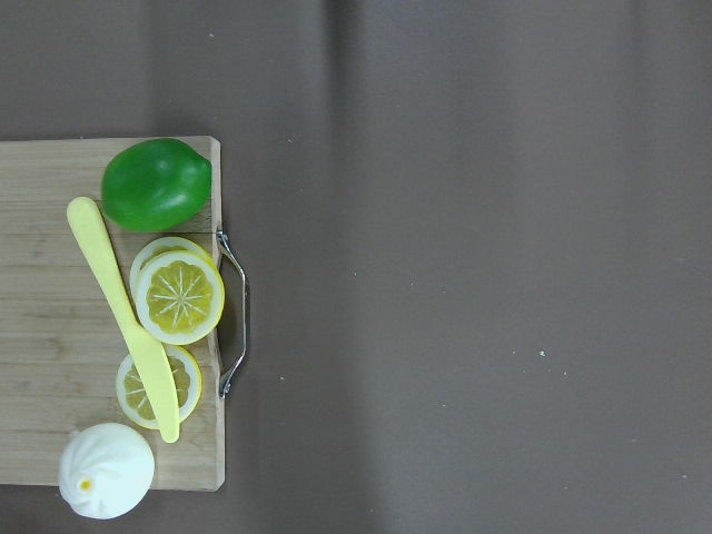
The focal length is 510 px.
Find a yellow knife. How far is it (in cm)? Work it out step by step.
Position in the image: (120, 313)
Endpoints: (78, 198), (178, 429)
Span in pixels = sqrt((178 - 78)^2 + (429 - 198)^2) = 252 px
True span ≈ 16.7 cm
Distance from the camera = focal length * true span / span in pixels = 510 * 16.7 / 252 = 33.8 cm
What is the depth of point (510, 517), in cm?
34.7
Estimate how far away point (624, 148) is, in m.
0.338
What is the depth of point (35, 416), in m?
0.354
